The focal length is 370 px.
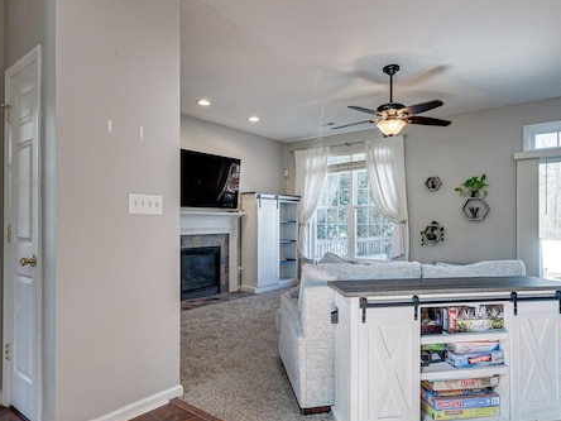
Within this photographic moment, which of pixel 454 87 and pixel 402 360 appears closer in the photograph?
pixel 402 360

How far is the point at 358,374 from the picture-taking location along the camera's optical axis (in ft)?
6.04

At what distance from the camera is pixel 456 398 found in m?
1.97

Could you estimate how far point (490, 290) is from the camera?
1943 millimetres

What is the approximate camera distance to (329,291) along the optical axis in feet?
7.30

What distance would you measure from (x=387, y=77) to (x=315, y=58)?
0.96 metres

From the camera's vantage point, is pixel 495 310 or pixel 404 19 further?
pixel 404 19

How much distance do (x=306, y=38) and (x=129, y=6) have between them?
4.99ft

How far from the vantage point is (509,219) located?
4923 millimetres

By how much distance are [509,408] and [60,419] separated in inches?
95.6

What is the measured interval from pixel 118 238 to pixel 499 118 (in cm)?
517

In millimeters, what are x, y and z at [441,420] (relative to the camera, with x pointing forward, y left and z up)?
(1952, -887, -1154)

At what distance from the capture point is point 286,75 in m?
4.08

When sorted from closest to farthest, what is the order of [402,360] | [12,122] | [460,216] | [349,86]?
[402,360]
[12,122]
[349,86]
[460,216]

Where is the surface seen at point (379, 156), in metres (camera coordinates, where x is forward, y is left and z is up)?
(6.10, -1.66, 0.89)

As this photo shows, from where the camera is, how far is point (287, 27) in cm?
306

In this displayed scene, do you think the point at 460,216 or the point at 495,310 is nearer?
the point at 495,310

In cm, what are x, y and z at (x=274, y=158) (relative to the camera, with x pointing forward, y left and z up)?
(723, 10, 100)

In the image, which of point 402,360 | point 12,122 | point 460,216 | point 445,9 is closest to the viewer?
point 402,360

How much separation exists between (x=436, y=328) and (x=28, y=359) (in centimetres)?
236

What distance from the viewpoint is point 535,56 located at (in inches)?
139

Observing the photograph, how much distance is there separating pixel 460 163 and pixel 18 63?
5244 mm

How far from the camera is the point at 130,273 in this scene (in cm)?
222
